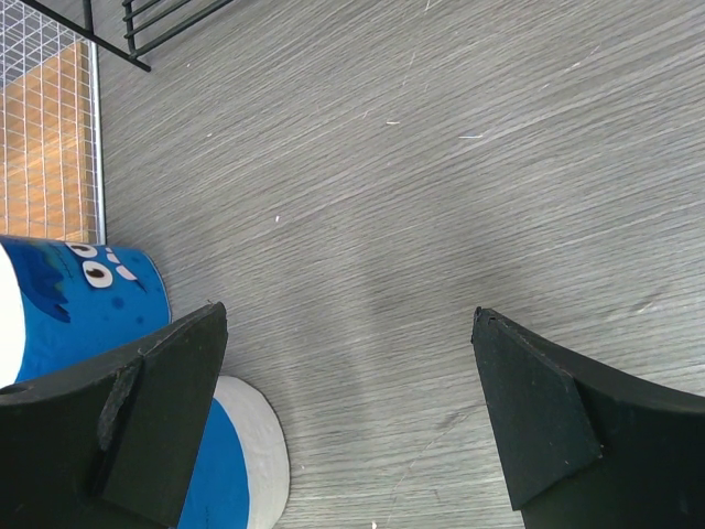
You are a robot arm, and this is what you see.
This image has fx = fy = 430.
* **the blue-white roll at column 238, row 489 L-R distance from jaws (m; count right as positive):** -0.06
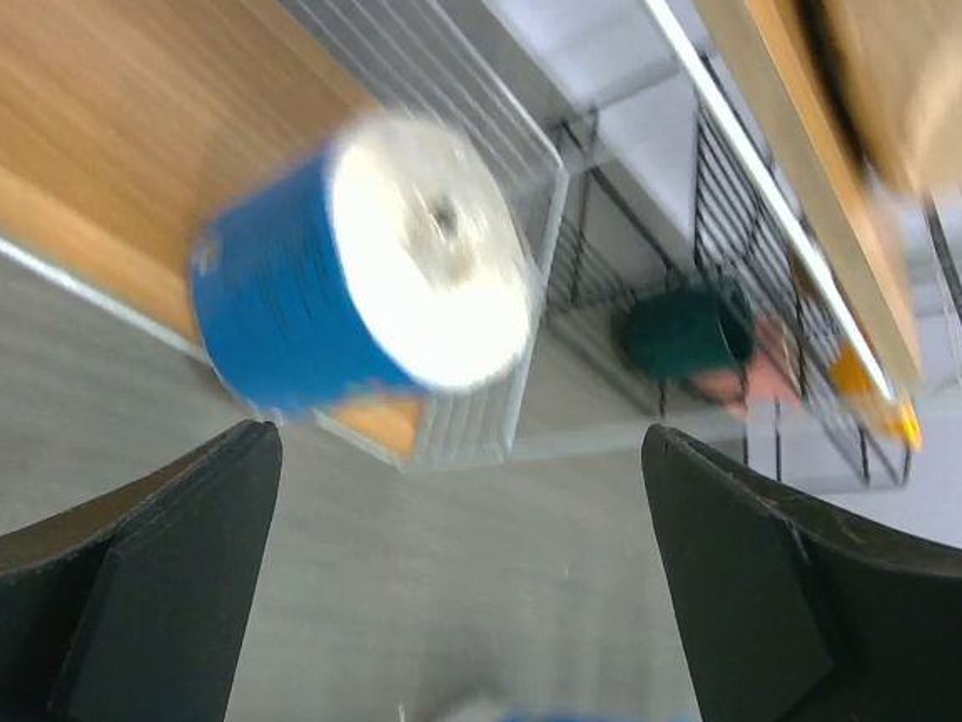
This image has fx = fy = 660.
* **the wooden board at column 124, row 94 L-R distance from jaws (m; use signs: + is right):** -0.14
